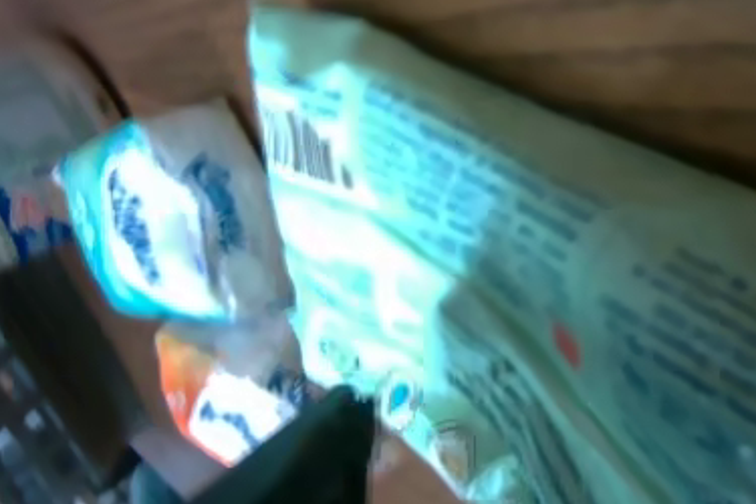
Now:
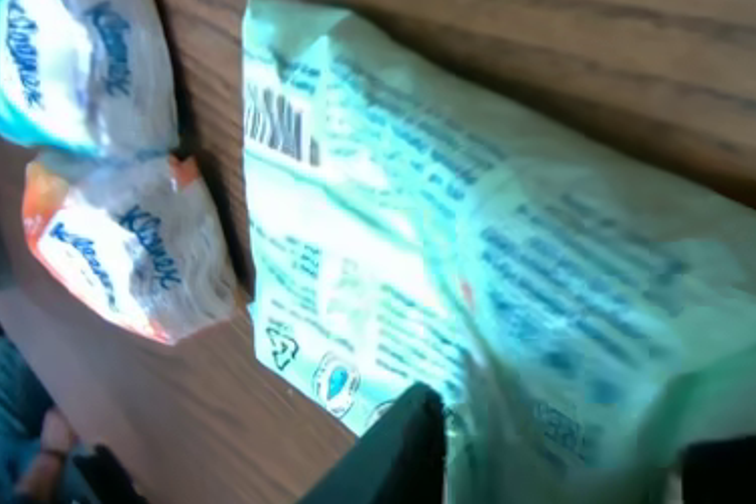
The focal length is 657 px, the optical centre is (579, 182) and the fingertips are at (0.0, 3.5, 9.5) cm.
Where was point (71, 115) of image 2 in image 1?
[193, 284]
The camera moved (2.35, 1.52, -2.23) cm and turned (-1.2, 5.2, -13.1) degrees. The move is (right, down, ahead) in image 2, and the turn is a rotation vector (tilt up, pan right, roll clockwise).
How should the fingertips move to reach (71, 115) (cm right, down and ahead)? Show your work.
In image 1: (193, 284)
Lens distortion: small
With the camera's turn undone = (193, 284) rotated by (1.2, -5.2, 13.1) degrees = (97, 173)
Parallax in y = 173 − 115 = 58 px
Pixels from centre = 173 − 182 = -9 px
Depth = (focal length × move down − pixels from centre × move ahead) / parallax = (657 × 1.52 − (-9) × (-2.23)) / 58 = (998.64 − 20.07) / 58 = 978.57 / 58 = 16.9 cm
Right of the camera = (x − centre x) × depth / focal length = (71 − 579) × 16.9 / 657 = -13.1 cm
Down from the camera = (y − centre y) × depth / focal length = (115 − 182) × 16.9 / 657 = -1.7 cm
From the fingertips = (right, down, depth) − fingertips = (-13.1, -1.7, 16.9) − (0.0, 3.5, 9.5) = (-13.1, -5.2, 7.4) cm
Between the fingers? no
